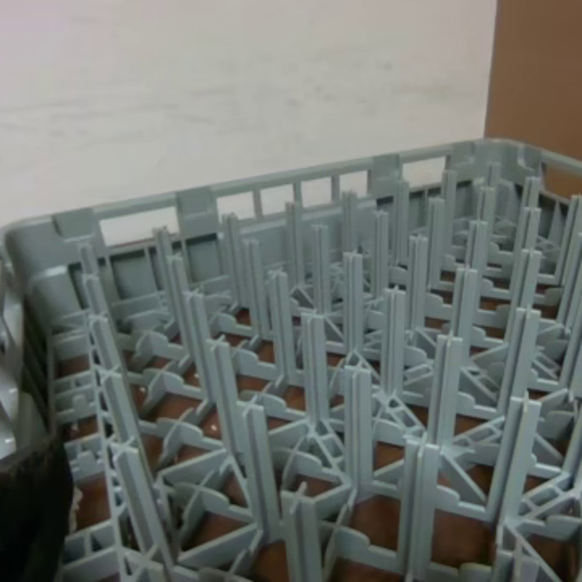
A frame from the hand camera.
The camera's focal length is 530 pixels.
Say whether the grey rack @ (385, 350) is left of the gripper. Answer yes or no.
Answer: no
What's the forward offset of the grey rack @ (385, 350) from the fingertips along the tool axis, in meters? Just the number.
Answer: 0.216
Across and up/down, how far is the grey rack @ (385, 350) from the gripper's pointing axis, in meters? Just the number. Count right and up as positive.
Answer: [0.026, -0.102]
